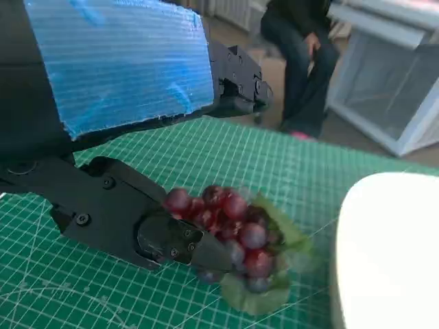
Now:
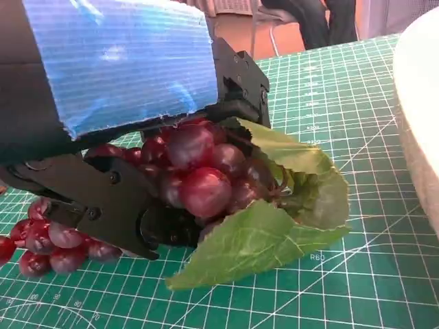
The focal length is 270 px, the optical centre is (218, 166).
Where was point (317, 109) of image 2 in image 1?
[289, 193]
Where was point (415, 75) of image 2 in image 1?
[349, 222]
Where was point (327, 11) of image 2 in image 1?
[312, 62]
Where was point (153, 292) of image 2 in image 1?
[161, 302]
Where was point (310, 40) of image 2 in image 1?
[290, 86]
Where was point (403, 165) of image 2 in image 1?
[329, 257]
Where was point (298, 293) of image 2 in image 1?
[253, 323]
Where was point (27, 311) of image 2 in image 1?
[61, 294]
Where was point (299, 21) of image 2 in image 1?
[286, 62]
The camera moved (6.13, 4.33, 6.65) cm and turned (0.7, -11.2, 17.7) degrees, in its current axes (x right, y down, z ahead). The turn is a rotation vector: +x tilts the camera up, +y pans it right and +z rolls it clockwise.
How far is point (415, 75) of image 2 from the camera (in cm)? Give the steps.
Match in image 1: (349, 222)
Lens distortion: small
Without the rotation = (349, 222) rotated by (-0.7, 11.2, -17.7) degrees = (435, 176)
Disparity in y = 176 − 75 = 101 px
Pixels from centre = 176 − 166 = 10 px
Depth = (focal length × move down − pixels from centre × move ahead) / disparity = (270 × 4.33 − 10 × 6.65) / 101 = (1169.1 − 66.5) / 101 = 1102.6 / 101 = 10.9 cm
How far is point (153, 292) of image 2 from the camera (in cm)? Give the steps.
Match in image 1: (161, 302)
Lens distortion: small
Without the rotation = (161, 302) rotated by (-0.7, 11.2, -17.7) degrees = (258, 308)
Disparity in x = 258 − 153 = 105 px
Pixels from centre = 258 − 218 = 40 px
Depth = (focal length × move right − pixels from centre × move ahead) / disparity = (270 × 6.13 − 40 × 6.65) / 105 = (1655.1 − 266) / 105 = 1389.1 / 105 = 13.2 cm
